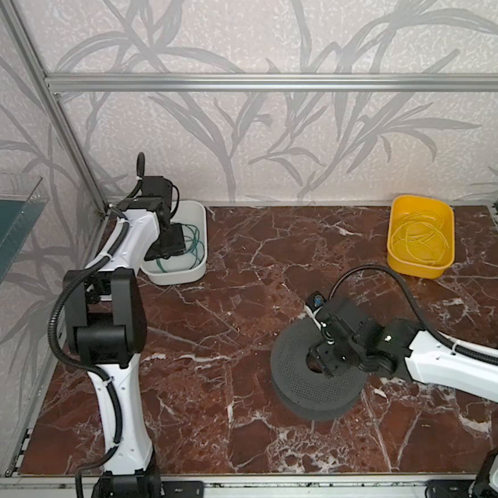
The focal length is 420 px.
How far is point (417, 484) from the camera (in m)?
0.789
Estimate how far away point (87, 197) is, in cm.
120.0
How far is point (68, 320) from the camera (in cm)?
57.3
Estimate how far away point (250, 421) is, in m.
0.850
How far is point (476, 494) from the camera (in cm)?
68.9
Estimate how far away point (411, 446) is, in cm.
82.0
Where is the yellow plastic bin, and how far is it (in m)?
(420, 240), 1.134 m
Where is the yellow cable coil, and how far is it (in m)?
(423, 236), 1.135 m
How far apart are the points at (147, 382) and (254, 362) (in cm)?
23.4
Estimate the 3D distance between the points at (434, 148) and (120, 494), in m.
1.049
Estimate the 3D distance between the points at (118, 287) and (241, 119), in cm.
62.9
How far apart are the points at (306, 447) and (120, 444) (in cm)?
36.0
